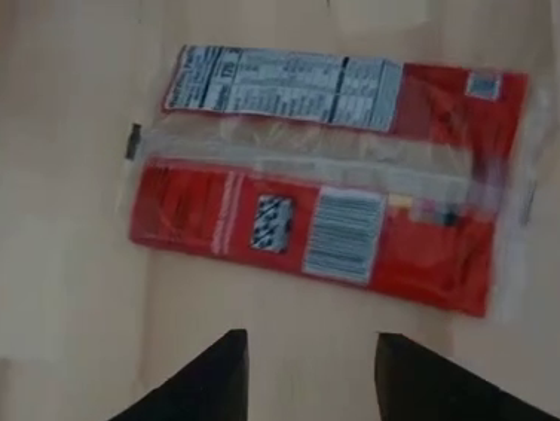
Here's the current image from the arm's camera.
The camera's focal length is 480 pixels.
Q1. What horizontal-and-vertical displacement aligns the gripper with the popcorn bag near x=329, y=164? No need to be exact.
A1. 1 inch right / 1 inch up

Q2. At what distance from the camera does the popcorn bag near x=329, y=164 appear? No need to be exact.
A2. 8 inches

